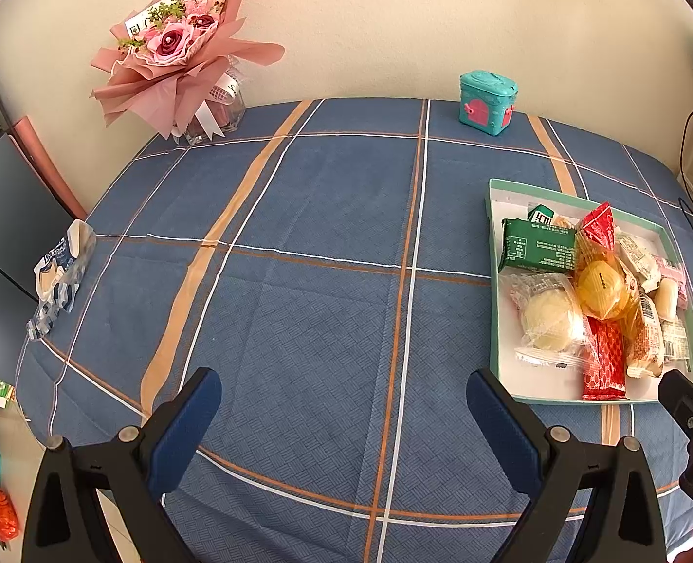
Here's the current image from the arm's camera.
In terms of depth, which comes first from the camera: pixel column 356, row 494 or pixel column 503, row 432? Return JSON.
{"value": "pixel column 503, row 432"}
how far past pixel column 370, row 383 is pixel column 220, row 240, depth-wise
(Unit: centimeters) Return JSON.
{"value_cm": 10.4}
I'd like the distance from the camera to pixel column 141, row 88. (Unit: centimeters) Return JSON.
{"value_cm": 31.4}
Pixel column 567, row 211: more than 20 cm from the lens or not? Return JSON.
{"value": true}
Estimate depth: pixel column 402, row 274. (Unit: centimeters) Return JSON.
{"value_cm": 27.5}
